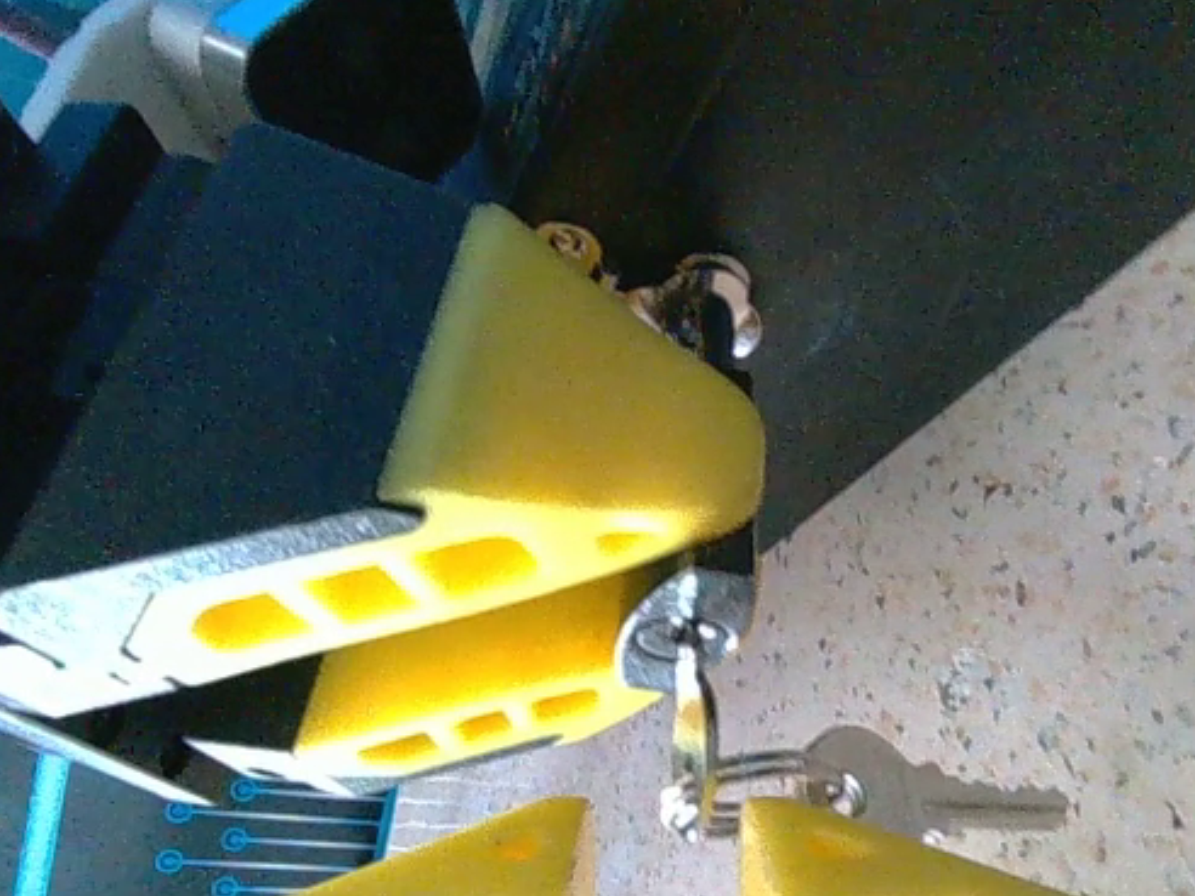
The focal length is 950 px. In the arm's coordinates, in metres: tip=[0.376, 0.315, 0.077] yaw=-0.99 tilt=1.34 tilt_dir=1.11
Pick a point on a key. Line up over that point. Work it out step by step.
Key: at (941, 804)
Where the gripper would land: (1146, 886)
Gap right in the image ≈ 0.001 m
Gap up in the image ≈ 0.007 m
Image right, in the arm's axes = (cos(yaw), sin(yaw)) = (cos(-0.99), sin(-0.99)) = (0.549, -0.836)
Image up, in the arm's axes = (-sin(yaw), cos(yaw)) = (0.836, 0.549)
Move = gap right * image right + gap up * image up = 0.001 * (0.549, -0.836) + 0.007 * (0.836, 0.549) = (0.006, 0.003) m
Goal = tip + move = (0.376, 0.315) + (0.006, 0.003) = (0.382, 0.318) m
Length of the move = sqrt(0.006^2 + 0.003^2) = 0.007 m
Lined up to begin with (within 0.02 m)? 0.007 < 0.02, so yes
